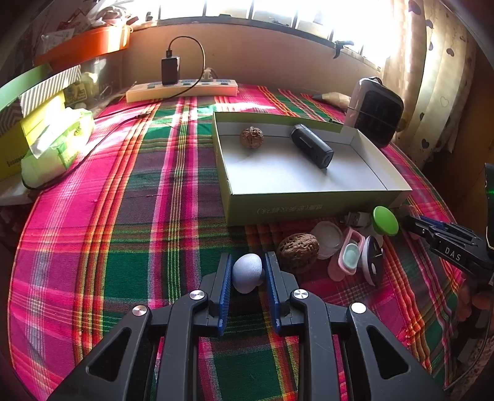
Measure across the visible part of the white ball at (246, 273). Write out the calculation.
True size ≈ 2.2 cm
Edges: (243, 255), (250, 291)
Size in pixels = √((250 − 243)² + (291 − 255)²) = 37 px
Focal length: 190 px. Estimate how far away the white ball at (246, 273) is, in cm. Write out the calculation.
Distance = focal length × true size ÷ size in pixels = 190 × 2.2 ÷ 37 = 11.3 cm
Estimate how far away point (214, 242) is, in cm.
14.0
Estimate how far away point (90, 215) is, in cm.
13.4
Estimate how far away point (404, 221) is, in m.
0.18
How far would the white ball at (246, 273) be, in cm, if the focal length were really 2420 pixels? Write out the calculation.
Distance = focal length × true size ÷ size in pixels = 2420 × 2.2 ÷ 37 = 143.9 cm
